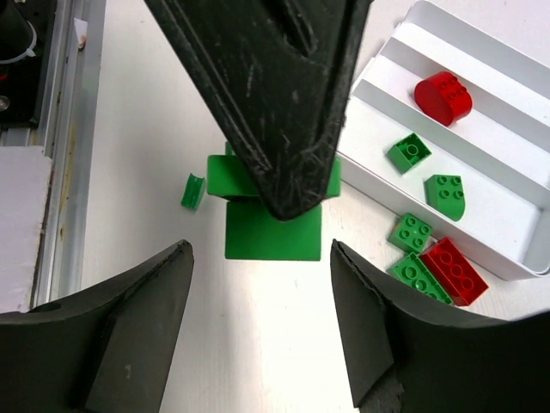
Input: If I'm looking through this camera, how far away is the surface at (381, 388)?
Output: 8.0 centimeters
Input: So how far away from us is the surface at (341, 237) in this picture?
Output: 36.1 centimeters
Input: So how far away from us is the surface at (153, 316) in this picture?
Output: 10.2 centimeters
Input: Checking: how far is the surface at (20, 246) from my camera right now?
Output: 32.4 centimeters
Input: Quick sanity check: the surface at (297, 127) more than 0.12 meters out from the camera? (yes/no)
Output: No
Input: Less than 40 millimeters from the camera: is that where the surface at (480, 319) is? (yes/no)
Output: No
